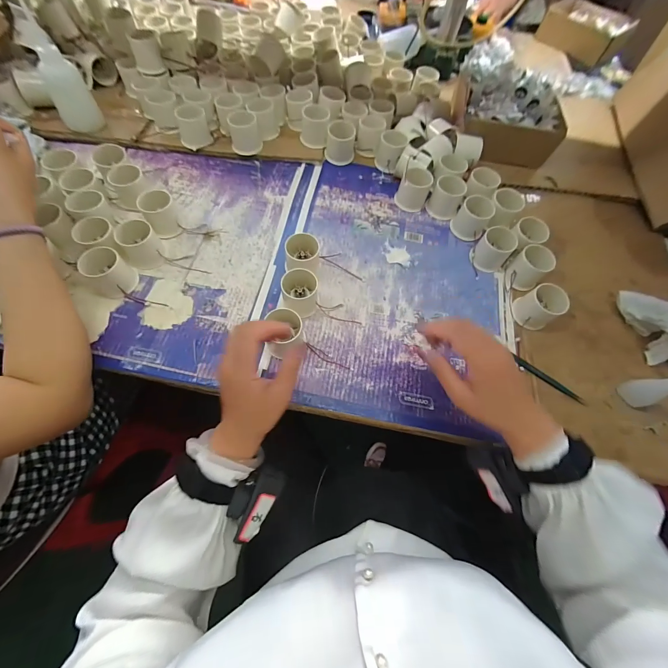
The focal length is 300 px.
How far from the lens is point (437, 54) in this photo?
0.68 metres

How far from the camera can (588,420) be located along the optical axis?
1.351 feet

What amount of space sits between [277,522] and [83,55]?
971 mm

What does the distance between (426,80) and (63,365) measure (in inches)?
33.14

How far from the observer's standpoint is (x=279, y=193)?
0.54 m

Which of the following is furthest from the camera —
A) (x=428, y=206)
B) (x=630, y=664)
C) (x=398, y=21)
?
(x=398, y=21)

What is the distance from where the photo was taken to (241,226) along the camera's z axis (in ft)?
1.67

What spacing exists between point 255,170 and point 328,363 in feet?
1.32

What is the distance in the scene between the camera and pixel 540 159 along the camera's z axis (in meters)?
0.56

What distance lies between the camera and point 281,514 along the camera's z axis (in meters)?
0.49

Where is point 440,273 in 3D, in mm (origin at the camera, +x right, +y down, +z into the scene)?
(177, -101, 497)

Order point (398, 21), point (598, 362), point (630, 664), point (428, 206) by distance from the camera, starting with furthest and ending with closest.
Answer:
1. point (398, 21)
2. point (428, 206)
3. point (598, 362)
4. point (630, 664)

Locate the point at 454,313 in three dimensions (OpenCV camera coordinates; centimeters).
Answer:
(18.7, -3.1, 46.7)

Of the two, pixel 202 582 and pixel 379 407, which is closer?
pixel 202 582

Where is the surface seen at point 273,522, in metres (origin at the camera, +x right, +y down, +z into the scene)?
(-0.097, 0.305, 0.484)

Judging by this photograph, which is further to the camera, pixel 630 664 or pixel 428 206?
pixel 428 206

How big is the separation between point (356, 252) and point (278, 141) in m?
0.30

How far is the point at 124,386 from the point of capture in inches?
26.25

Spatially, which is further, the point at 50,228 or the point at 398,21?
the point at 398,21

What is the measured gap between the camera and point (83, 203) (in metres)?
0.45

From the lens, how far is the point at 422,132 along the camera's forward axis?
1.883 feet

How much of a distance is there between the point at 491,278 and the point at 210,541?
1.721 ft

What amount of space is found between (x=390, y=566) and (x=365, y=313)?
30.4cm
